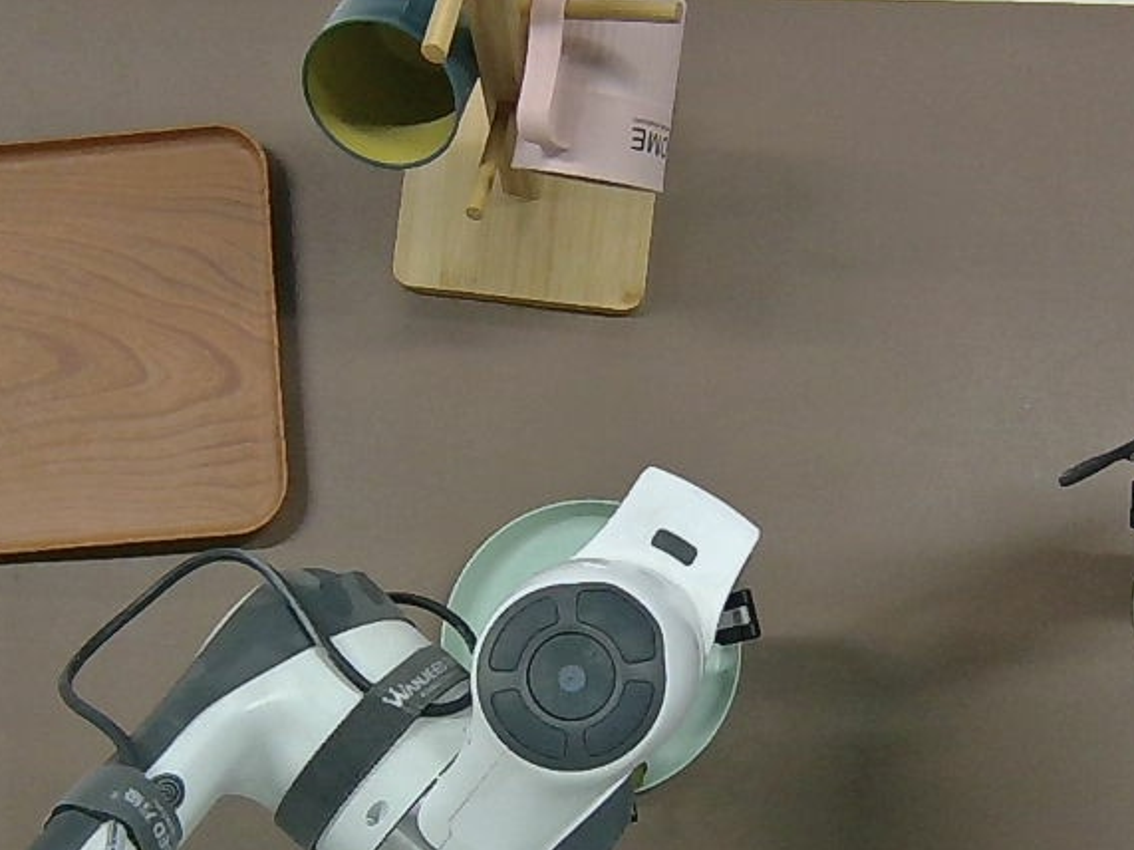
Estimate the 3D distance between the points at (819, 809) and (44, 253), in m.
0.608
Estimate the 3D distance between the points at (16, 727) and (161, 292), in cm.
28.8
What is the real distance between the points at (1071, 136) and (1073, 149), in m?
0.010
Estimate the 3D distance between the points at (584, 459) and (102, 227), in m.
0.346
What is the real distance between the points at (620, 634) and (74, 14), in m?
0.660
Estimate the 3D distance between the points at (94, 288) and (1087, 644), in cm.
66.7
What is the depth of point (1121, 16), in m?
0.887
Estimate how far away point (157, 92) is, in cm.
88.0
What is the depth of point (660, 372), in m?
0.869
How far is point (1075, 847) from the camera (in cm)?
84.4
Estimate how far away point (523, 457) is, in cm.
86.4
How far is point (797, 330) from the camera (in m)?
0.874
